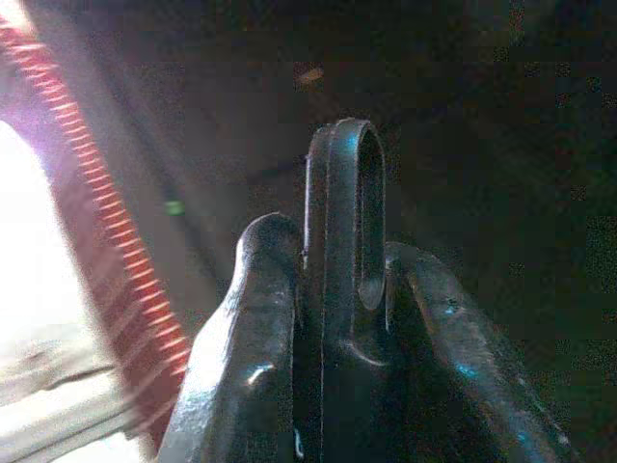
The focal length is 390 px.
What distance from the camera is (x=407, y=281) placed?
2.85 inches

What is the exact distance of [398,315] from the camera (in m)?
0.073

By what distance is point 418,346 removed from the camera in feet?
0.211

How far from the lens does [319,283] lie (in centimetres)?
7.4

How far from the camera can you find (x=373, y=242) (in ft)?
0.276

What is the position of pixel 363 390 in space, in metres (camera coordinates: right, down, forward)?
(0.009, 0.027, 0.068)

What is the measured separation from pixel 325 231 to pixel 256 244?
0.013 m

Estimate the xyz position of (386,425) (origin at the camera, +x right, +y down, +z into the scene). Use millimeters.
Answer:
(13, 34, 68)

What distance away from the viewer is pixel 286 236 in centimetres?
8.0

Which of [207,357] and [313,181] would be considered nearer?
[207,357]

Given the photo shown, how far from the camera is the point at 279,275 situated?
0.070 meters

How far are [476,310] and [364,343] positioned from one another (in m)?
0.020

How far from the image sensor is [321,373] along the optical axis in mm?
70

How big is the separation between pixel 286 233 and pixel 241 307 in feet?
0.074

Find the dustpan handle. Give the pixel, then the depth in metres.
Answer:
(345, 241), 0.075 metres
